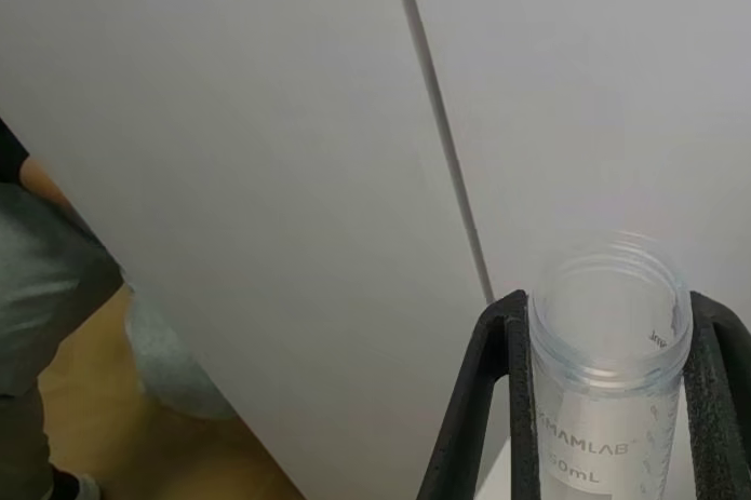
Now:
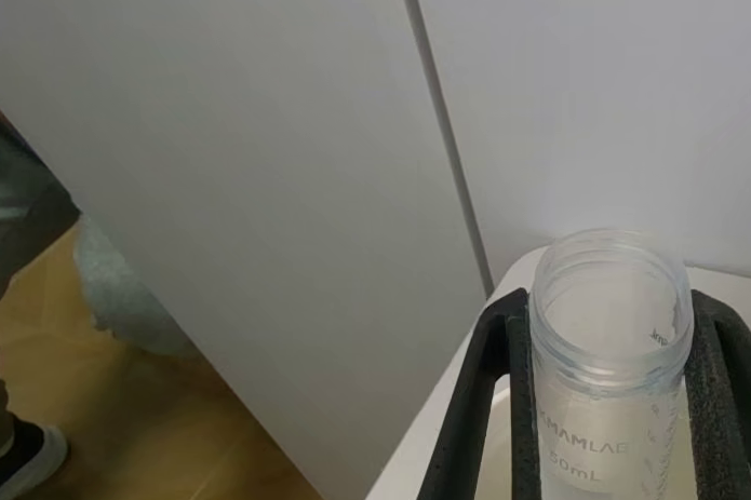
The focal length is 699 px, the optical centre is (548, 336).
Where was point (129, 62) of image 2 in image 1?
[210, 201]
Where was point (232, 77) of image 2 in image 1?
[300, 219]
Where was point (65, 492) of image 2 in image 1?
out of view
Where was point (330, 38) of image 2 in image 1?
[387, 202]
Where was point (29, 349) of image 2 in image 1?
[62, 399]
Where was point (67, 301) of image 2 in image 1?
[98, 352]
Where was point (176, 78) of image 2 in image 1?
[250, 216]
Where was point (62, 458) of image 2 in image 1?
out of view
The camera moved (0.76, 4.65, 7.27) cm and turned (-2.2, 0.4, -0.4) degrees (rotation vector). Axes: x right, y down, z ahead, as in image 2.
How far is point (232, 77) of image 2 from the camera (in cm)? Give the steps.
In image 1: (300, 219)
Lens distortion: small
Without the rotation = (300, 219) rotated by (2.2, -0.4, 0.4) degrees = (294, 189)
Parallax in y = 189 - 77 = 112 px
Pixels from centre = 189 - 336 = -147 px
Depth = (focal length · move down - pixels from centre · move ahead) / parallax = (699 · 4.65 - (-147) · 7.27) / 112 = (3250.35 - (-1068.69)) / 112 = 4319.04 / 112 = 38.6 cm
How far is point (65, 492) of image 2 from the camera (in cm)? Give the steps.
In image 1: out of view, so can't triangulate
Depth ≈ 121.8 cm
